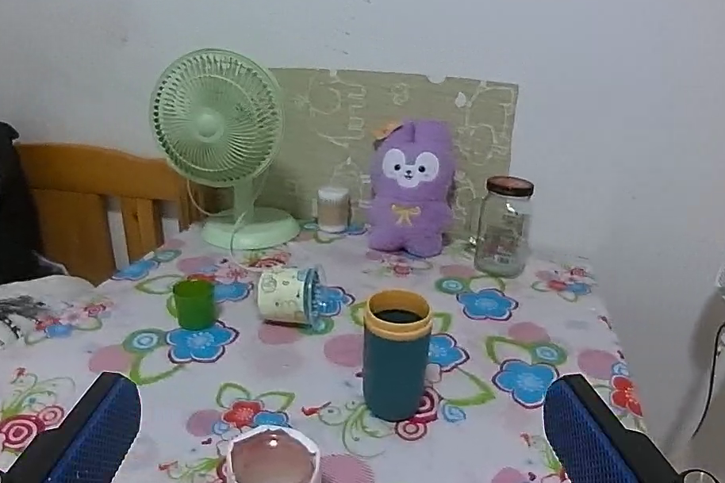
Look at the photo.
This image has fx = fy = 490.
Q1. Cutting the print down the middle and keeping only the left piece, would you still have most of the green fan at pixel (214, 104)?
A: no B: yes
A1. B

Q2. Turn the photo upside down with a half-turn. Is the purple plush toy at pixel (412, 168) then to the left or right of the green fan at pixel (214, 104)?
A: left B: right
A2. A

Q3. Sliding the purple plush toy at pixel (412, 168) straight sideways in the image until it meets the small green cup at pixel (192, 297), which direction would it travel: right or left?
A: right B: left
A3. B

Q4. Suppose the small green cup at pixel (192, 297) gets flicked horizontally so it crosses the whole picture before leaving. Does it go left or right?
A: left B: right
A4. B

